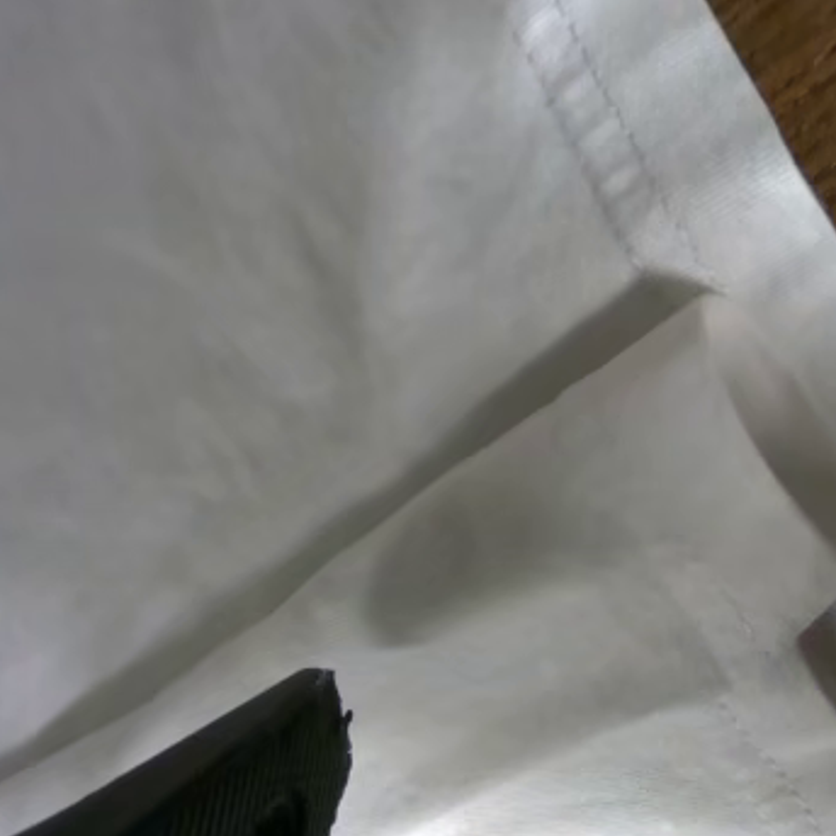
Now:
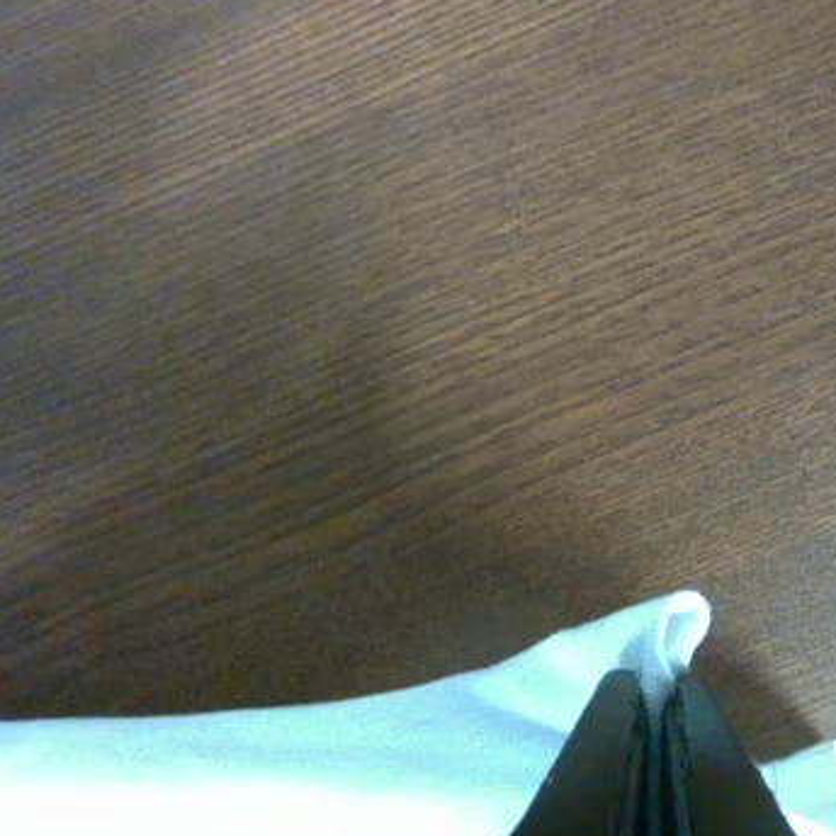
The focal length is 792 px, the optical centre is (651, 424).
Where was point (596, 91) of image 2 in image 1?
out of view
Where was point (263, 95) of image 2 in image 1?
out of view
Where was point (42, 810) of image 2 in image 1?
out of view
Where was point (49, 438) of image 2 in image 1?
out of view
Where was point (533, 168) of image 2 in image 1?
out of view
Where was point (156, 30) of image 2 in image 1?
out of view
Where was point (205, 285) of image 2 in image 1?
out of view
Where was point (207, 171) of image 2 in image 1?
out of view
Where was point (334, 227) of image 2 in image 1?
out of view
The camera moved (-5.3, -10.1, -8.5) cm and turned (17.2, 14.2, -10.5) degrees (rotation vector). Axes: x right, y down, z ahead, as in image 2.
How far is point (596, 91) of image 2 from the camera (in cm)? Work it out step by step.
Same point in image 1: out of view, so can't triangulate
Depth by eye ≈ 19.4 cm
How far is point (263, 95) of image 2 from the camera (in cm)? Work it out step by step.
Same point in image 1: out of view, so can't triangulate
Depth by eye ≈ 19.7 cm
